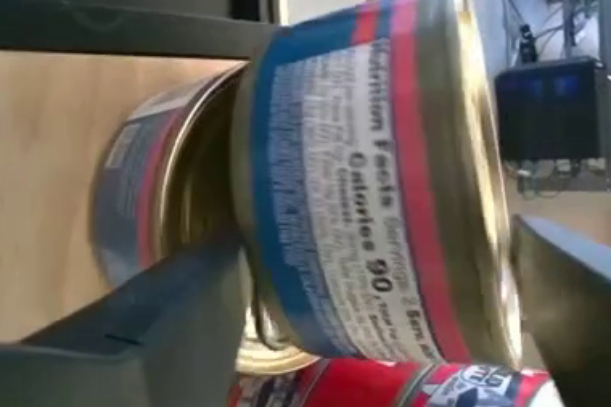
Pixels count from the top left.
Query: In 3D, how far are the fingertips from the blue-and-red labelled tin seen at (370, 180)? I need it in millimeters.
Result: 20 millimetres.
